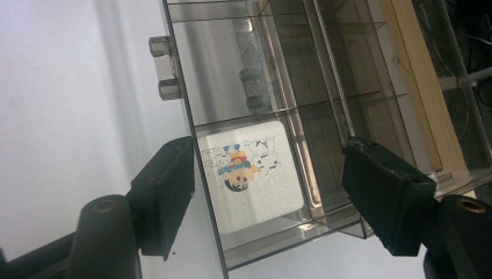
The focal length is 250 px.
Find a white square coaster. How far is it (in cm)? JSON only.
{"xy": [246, 155], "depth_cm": 15.1}
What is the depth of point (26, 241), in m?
0.171
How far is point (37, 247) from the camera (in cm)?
17.2
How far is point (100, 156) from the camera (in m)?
0.193
